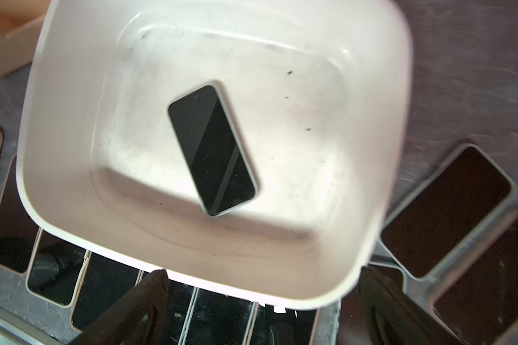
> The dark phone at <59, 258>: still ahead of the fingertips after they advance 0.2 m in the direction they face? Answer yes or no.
no
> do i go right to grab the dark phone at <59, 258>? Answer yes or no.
no
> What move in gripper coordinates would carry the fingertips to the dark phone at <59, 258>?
left by 0.275 m, down by 0.141 m, forward by 0.132 m
